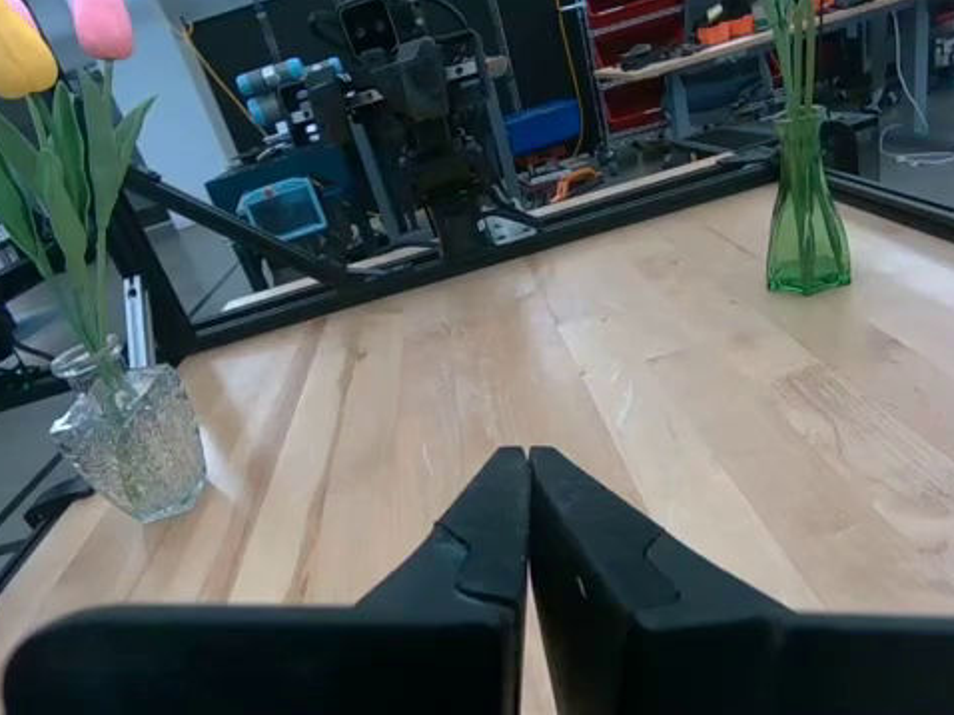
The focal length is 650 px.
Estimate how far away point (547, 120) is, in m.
4.665
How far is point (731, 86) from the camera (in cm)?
358.6
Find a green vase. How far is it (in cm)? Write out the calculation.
Location: (811, 268)
Edge pixels: (793, 119), (810, 293)
Apparent size = √((810 − 793)² + (293 − 119)²) = 175 px
Actual size ≈ 12.5 cm
Distance from the camera = focal length × actual size ÷ apparent size = 650 × 12.5 ÷ 175 = 46.4 cm
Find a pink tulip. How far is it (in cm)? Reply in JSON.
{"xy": [104, 32], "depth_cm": 43.7}
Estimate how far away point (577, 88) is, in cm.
467.1
